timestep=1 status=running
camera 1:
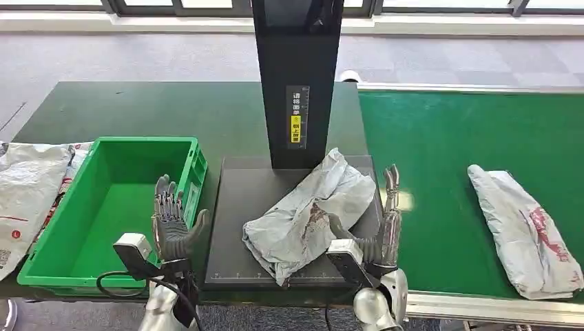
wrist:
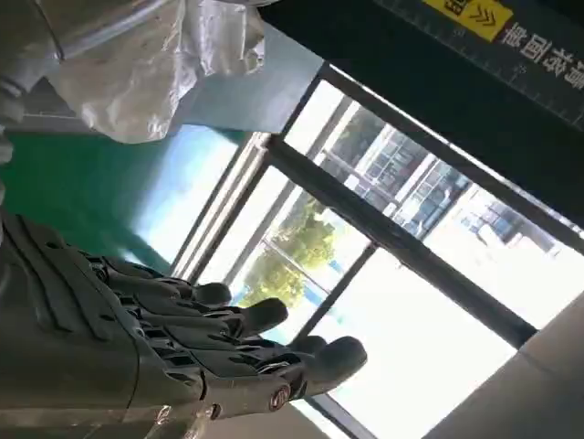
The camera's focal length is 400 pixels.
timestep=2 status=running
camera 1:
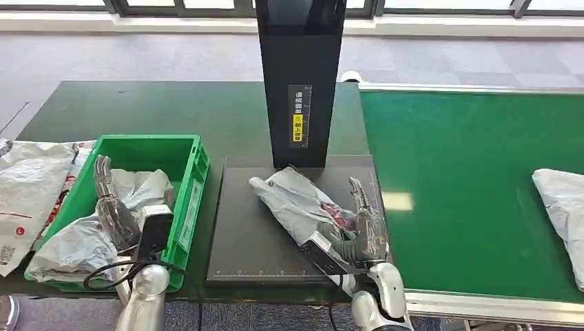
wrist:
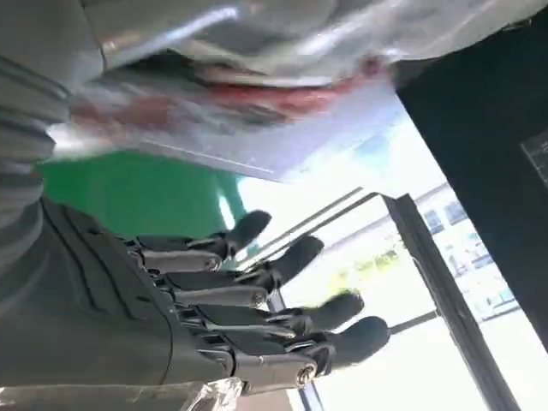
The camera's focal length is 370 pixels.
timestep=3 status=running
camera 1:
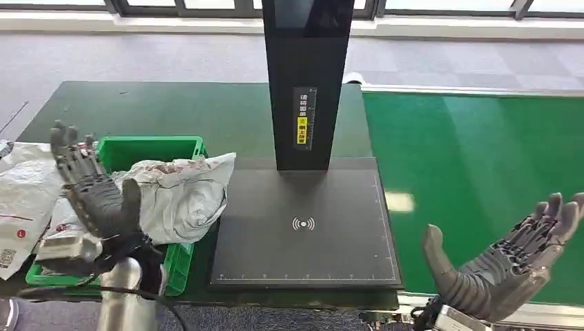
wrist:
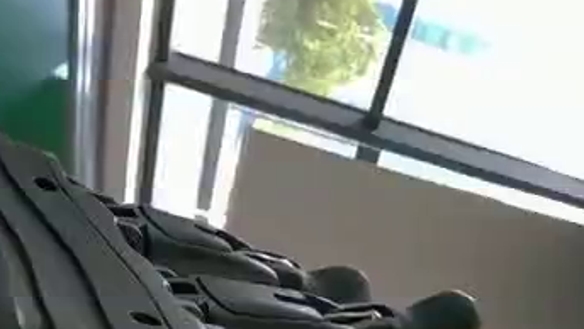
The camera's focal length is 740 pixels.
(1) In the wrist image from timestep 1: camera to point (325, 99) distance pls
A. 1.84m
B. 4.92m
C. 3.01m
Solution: C.
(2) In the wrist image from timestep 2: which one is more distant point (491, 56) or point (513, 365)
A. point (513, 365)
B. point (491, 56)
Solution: A.
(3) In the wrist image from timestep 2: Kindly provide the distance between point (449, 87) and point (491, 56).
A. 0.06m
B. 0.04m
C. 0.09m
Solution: B.
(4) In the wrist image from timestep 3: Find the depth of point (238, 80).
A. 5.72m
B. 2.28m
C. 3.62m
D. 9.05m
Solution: C.
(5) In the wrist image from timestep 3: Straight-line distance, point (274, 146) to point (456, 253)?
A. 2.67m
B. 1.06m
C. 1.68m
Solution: B.
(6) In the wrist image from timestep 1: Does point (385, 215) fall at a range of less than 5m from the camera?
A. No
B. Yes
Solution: B.
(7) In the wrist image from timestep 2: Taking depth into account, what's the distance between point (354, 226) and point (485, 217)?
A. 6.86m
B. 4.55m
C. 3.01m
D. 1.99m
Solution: C.
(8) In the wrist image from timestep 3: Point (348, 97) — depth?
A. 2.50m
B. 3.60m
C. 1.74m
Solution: B.
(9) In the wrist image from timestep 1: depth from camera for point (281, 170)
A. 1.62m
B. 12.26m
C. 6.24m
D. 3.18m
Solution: D.
